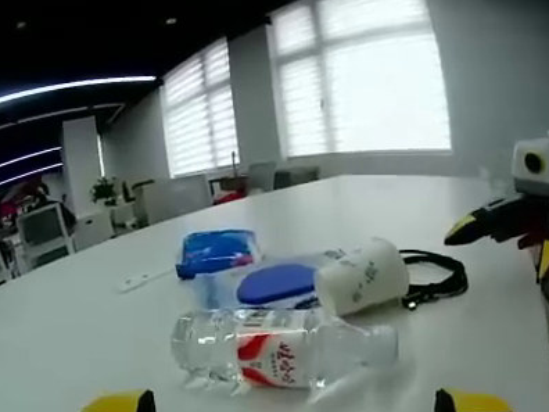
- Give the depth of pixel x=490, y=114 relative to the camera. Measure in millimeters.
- 1686 millimeters
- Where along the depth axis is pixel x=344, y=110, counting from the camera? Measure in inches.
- 102.2 inches
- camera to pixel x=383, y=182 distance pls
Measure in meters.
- 1.404 meters
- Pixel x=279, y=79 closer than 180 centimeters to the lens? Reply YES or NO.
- NO
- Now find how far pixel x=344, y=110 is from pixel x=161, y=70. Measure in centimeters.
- 341.7 centimeters
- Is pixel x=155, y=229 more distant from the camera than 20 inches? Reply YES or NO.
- YES
